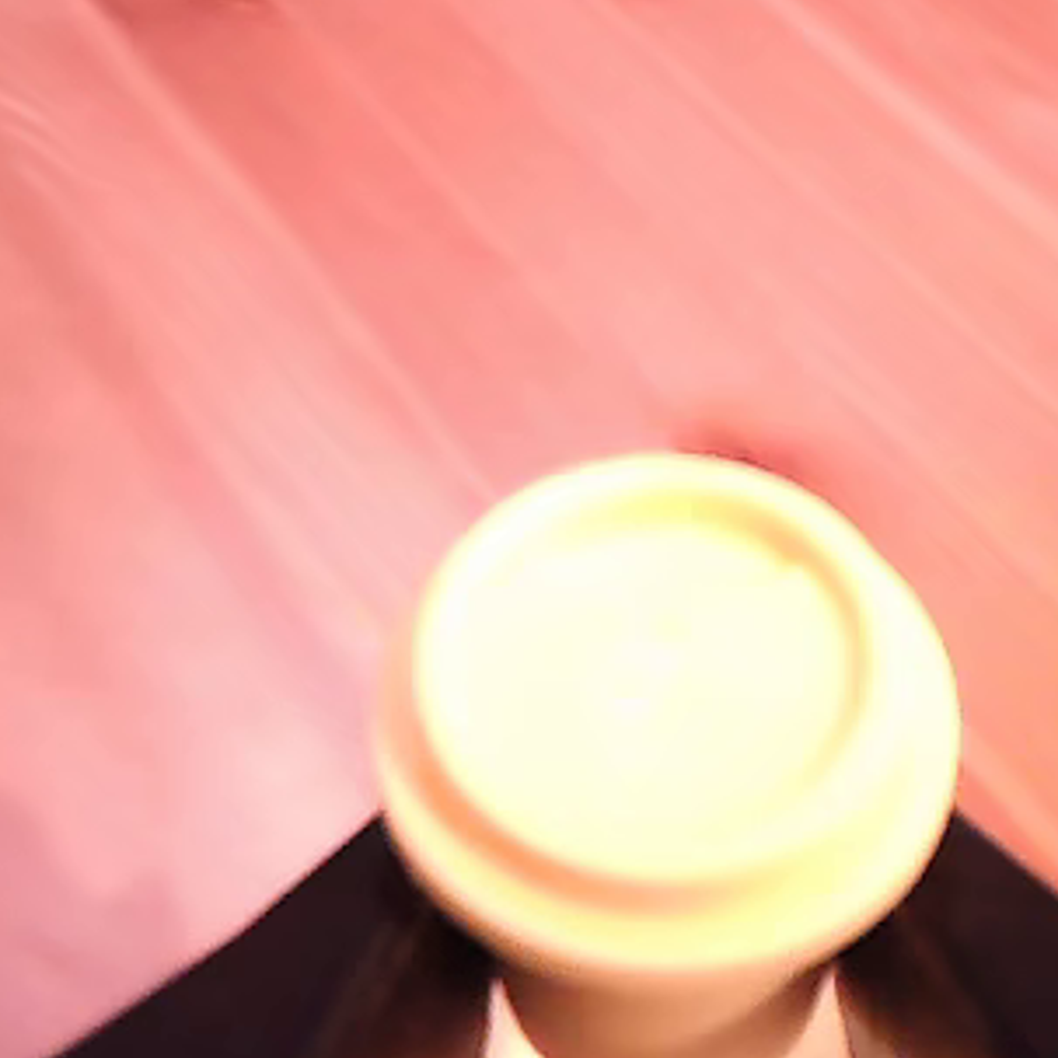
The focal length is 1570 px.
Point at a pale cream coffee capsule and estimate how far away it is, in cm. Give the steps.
Pixel: (668, 724)
Endpoints: (427, 590), (870, 924)
Apparent size = sqrt((870 - 427)**2 + (924 - 590)**2) = 555 px
Actual size ~ 3.3 cm
Distance = focal length * actual size / apparent size = 1570 * 3.3 / 555 = 9.3 cm
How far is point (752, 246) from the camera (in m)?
0.413
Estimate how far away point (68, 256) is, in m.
0.383
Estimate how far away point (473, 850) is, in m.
0.090
